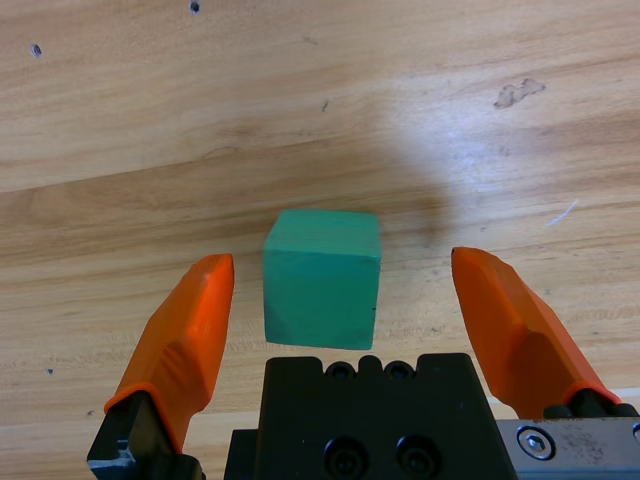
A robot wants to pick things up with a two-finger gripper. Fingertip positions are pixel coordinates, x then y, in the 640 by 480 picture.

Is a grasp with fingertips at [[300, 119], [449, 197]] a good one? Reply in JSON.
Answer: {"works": false, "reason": "misses"}

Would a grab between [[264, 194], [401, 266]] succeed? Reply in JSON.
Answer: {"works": true}

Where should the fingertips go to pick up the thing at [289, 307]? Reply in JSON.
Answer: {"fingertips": [[254, 259], [401, 268]]}

